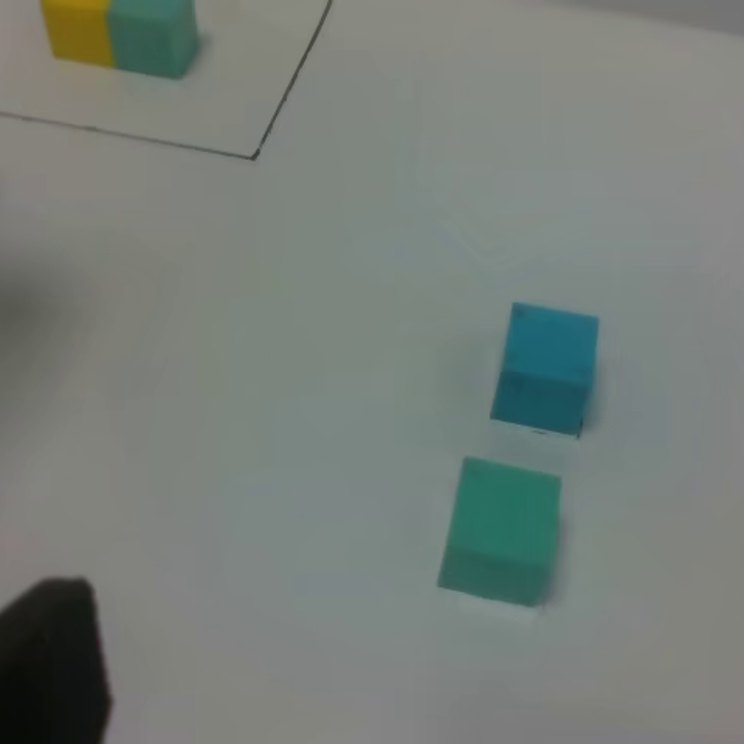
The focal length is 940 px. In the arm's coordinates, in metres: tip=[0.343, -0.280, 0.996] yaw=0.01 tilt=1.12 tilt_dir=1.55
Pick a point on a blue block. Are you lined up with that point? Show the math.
Blue block: pixel (549, 368)
Going straight down, the gripper lands: below the picture
Error right in the picture ≈ 0.081 m
Error up in the picture ≈ 0.205 m
Picture right, in the arm's axes = (cos(yaw), sin(yaw)) = (cos(0.01), sin(0.01)) = (1.000, 0.010)
Picture up, in the arm's axes = (-sin(yaw), cos(yaw)) = (-0.010, 1.000)
Move = error right × picture right + error up × picture up = 0.081 × (1.000, 0.010) + 0.205 × (-0.010, 1.000) = (0.079, 0.206) m
Goal = tip + move = (0.343, -0.280) + (0.079, 0.206) = (0.422, -0.074) m
Distance to move = √(0.079² + 0.206²) = 0.221 m
Lined up (within 0.02 m)? 0.221 ≥ 0.02, so no
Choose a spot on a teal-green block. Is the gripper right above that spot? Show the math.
Teal-green block: pixel (502, 530)
Going straight down, the gripper lands: below the picture
Error right in the picture ≈ 0.055 m
Error up in the picture ≈ 0.128 m
Picture right, in the arm's axes = (cos(yaw), sin(yaw)) = (cos(0.01), sin(0.01)) = (1.000, 0.010)
Picture up, in the arm's axes = (-sin(yaw), cos(yaw)) = (-0.010, 1.000)
Move = error right × picture right + error up × picture up = 0.055 × (1.000, 0.010) + 0.128 × (-0.010, 1.000) = (0.054, 0.129) m
Goal = tip + move = (0.343, -0.280) + (0.054, 0.129) = (0.397, -0.151) m
Distance to move = √(0.054² + 0.129²) = 0.140 m
Lined up (within 0.02 m)? 0.140 ≥ 0.02, so no
